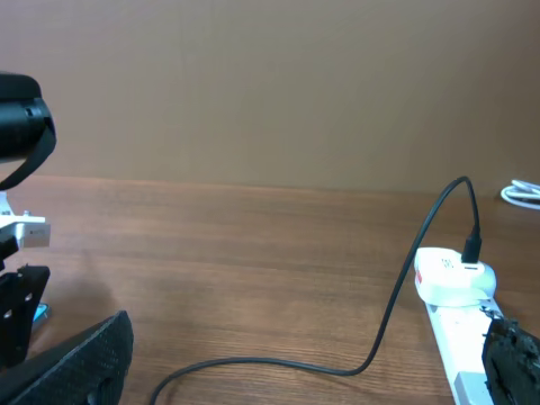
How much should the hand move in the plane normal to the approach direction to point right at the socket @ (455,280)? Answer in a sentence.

Move 132 mm to the right and 132 mm down.

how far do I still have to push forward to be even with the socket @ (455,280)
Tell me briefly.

The socket @ (455,280): 201 mm.

